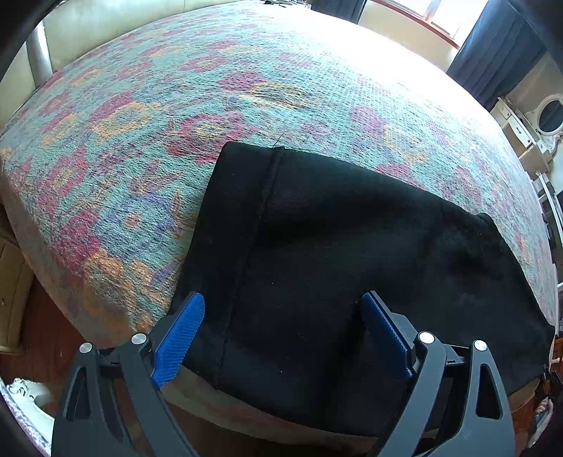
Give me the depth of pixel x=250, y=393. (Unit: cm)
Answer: 9.2
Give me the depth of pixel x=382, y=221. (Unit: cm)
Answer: 13.7
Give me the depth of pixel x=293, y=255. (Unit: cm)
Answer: 12.5
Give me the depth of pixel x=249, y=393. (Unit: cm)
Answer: 9.2
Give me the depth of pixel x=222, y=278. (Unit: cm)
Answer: 11.8
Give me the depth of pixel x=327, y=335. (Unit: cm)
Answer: 10.9
